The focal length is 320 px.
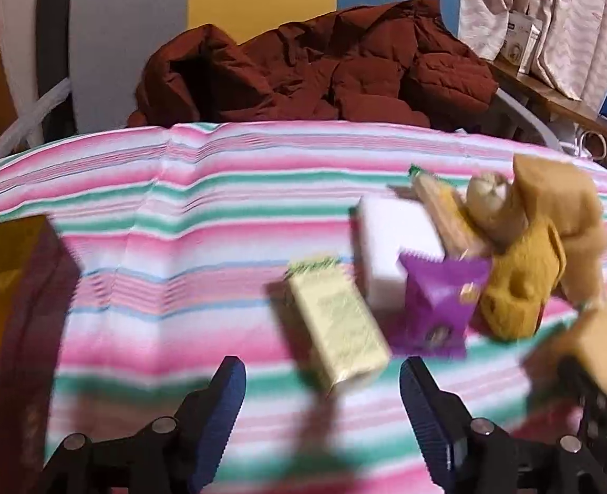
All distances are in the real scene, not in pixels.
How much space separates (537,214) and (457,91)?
615mm

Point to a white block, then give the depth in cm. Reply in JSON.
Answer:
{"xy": [392, 240], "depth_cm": 21.0}

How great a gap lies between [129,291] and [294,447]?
5.55 inches

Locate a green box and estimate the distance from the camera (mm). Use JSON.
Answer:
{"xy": [337, 324], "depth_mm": 150}

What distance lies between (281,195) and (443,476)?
0.231 metres

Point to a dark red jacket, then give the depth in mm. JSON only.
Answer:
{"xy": [319, 71], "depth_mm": 720}

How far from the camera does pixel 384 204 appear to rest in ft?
0.776

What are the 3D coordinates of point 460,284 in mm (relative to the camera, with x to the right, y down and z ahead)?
(82, 19, 154)

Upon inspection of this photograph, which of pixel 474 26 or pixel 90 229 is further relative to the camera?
pixel 474 26

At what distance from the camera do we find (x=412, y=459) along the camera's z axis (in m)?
0.130

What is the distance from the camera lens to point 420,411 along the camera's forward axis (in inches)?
3.31

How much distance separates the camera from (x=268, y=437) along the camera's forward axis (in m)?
0.137

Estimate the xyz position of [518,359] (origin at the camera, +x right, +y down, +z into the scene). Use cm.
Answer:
(14.4, 7.3, 17.1)

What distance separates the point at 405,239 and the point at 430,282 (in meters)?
0.063

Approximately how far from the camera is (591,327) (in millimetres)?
140

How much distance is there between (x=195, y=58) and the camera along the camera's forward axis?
39.5 cm

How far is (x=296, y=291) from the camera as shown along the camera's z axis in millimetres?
161

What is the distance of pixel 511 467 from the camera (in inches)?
1.93

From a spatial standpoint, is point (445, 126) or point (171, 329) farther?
point (445, 126)

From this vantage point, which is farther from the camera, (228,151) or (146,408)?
(228,151)

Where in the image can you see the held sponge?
(597, 345)
